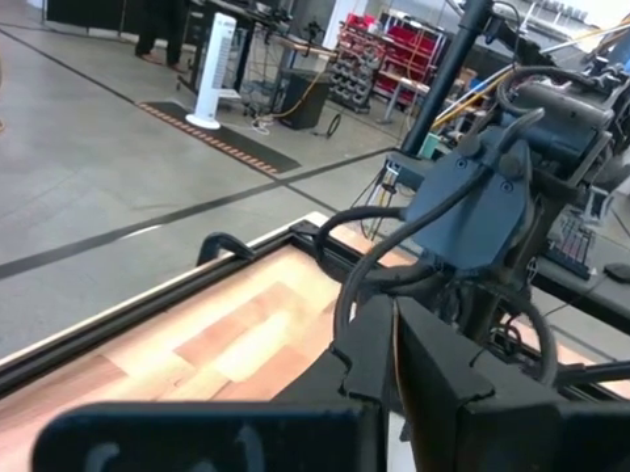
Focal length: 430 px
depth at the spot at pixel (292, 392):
61 mm
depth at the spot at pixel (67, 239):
1949 mm
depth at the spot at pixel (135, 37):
5280 mm
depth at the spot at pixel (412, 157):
1066 mm
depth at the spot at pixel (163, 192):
2561 mm
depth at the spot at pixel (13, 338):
1441 mm
